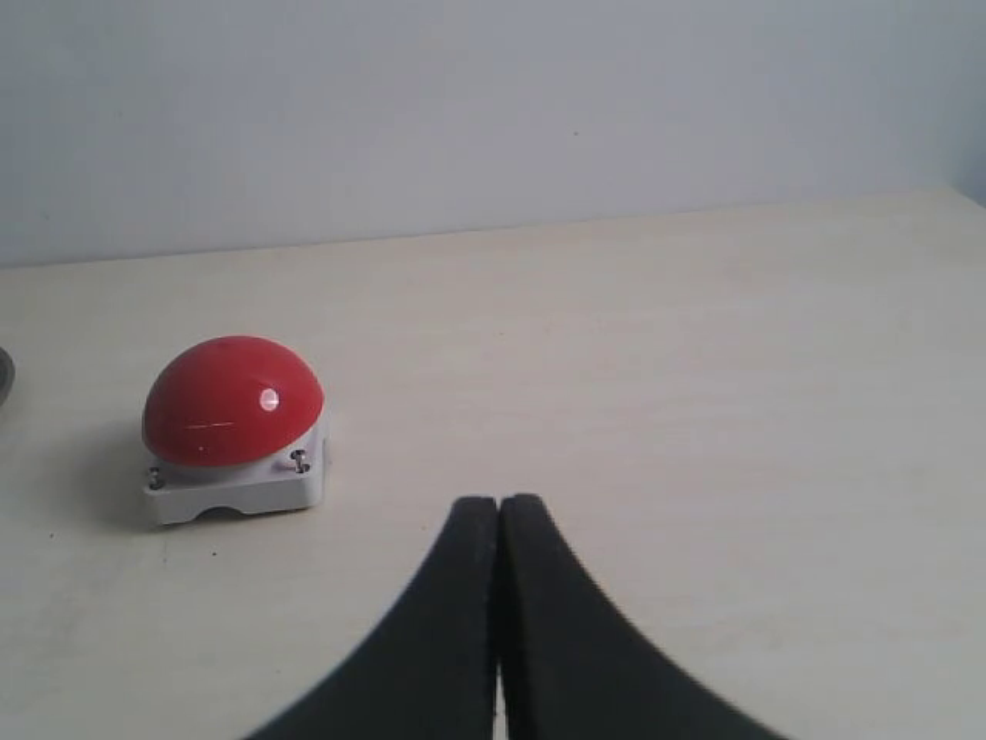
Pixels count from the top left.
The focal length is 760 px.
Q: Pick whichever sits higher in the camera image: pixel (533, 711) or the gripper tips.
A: the gripper tips
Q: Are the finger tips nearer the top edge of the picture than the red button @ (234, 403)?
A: no
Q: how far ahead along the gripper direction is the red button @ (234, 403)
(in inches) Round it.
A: 9 in
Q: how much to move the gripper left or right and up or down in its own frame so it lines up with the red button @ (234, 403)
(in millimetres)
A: left: 120 mm; down: 79 mm
